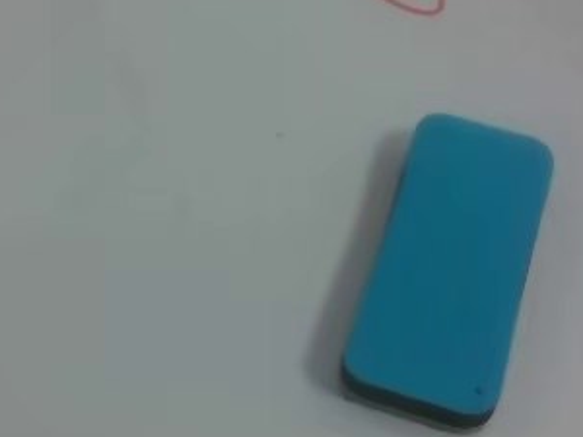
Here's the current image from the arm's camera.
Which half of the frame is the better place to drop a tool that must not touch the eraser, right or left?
left

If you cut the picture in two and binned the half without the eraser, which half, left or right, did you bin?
left

